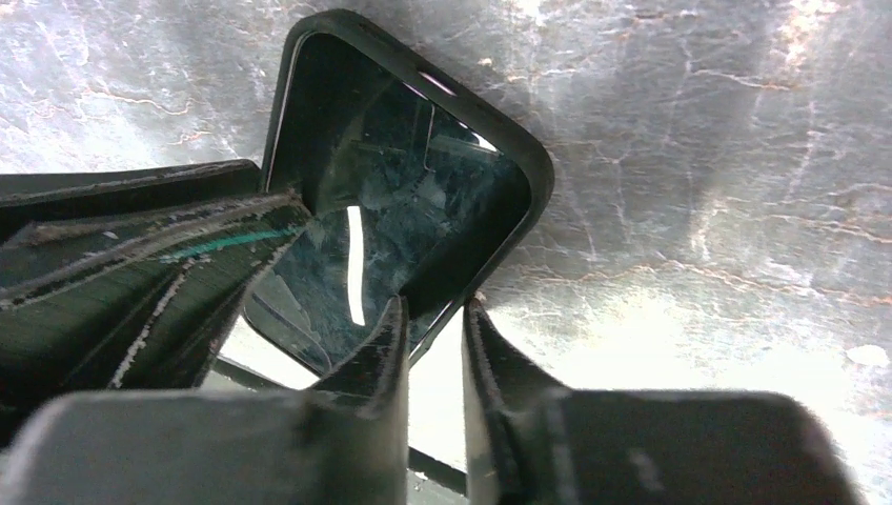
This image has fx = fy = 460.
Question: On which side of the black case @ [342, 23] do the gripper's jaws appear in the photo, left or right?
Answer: right

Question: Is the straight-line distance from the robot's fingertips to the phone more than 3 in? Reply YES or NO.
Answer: NO

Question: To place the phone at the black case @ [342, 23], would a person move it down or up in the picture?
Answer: up

